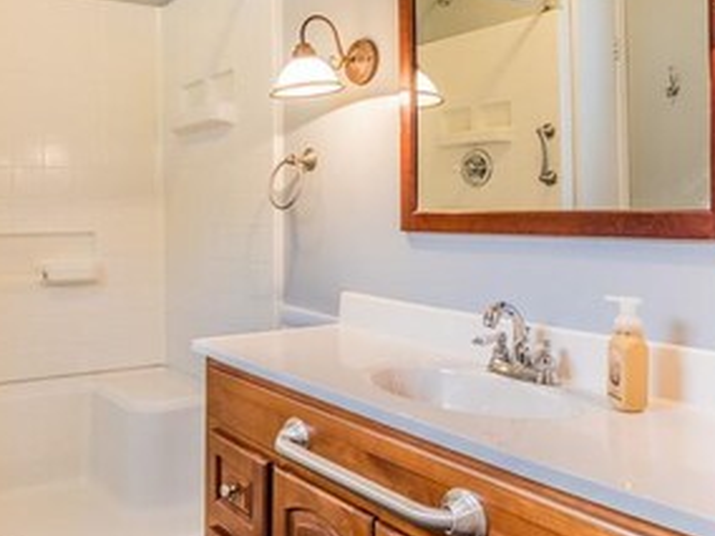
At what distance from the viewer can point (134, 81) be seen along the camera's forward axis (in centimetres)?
281

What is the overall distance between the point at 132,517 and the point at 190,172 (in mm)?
1297

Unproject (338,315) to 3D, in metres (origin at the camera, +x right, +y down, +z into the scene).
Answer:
(-0.07, 0.13, 2.03)

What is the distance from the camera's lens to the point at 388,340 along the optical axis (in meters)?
1.81

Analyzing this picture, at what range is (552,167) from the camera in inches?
59.6

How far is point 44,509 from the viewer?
2386mm

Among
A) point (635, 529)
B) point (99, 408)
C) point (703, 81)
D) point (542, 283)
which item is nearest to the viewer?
point (635, 529)

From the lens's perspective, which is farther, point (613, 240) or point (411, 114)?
point (411, 114)

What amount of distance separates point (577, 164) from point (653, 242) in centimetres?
21

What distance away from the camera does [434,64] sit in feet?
5.59

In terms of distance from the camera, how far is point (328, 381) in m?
1.36

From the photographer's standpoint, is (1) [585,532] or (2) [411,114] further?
(2) [411,114]

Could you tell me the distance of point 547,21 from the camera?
4.92ft

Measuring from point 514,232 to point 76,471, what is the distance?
199 cm

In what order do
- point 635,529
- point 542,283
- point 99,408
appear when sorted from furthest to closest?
point 99,408
point 542,283
point 635,529

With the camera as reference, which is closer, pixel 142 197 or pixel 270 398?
pixel 270 398

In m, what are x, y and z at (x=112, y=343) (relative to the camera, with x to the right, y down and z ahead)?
(-1.05, 0.32, 2.81)

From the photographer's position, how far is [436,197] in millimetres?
1729

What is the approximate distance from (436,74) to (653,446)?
0.97 meters

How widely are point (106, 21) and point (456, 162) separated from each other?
182 cm

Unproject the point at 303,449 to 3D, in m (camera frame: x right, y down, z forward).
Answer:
(-0.11, 0.34, 1.33)

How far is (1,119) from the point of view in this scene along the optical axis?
2466 mm

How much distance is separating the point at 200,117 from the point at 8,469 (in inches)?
59.7
